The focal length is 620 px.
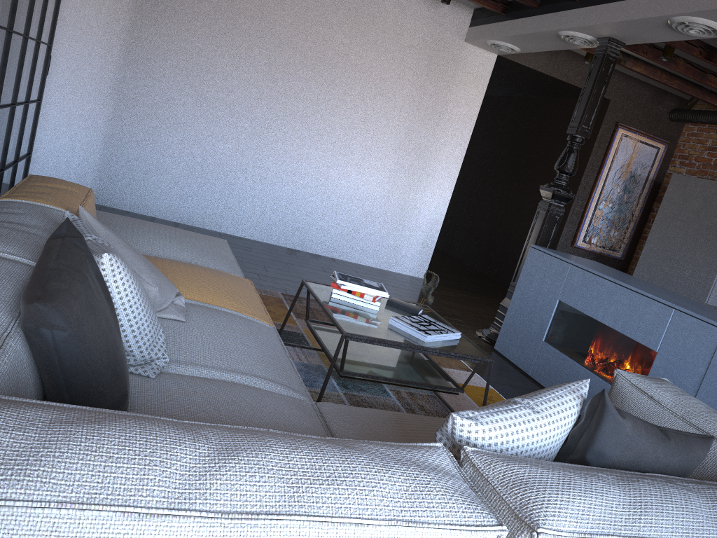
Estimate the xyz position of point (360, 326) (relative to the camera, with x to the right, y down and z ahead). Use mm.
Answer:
(8, 233, 2728)

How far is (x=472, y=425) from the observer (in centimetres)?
127

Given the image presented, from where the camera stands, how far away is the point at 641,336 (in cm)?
342

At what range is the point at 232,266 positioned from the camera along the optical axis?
10.8ft

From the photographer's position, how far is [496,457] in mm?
1203

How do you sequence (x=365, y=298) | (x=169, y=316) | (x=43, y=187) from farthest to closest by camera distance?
1. (x=365, y=298)
2. (x=43, y=187)
3. (x=169, y=316)

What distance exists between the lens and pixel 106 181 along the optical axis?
18.0 feet

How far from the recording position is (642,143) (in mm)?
7050

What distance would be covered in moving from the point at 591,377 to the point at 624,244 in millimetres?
4189

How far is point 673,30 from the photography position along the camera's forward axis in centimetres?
396

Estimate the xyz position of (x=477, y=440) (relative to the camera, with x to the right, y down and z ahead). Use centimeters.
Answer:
(25, 35, 128)

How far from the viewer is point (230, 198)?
586 cm

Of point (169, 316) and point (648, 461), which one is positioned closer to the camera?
point (648, 461)

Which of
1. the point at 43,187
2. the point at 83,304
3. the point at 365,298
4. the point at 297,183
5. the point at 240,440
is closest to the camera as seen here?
the point at 240,440

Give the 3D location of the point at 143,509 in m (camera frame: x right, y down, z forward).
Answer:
(-0.28, 0.30, 0.80)

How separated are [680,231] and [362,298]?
14.6ft

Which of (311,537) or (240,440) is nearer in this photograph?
(311,537)

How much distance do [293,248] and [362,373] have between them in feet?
11.6

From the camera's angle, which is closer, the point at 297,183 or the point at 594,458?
the point at 594,458

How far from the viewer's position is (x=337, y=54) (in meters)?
5.79

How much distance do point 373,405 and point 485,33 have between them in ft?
13.6

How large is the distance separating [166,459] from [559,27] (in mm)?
4738

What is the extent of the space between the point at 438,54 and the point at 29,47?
3781 millimetres
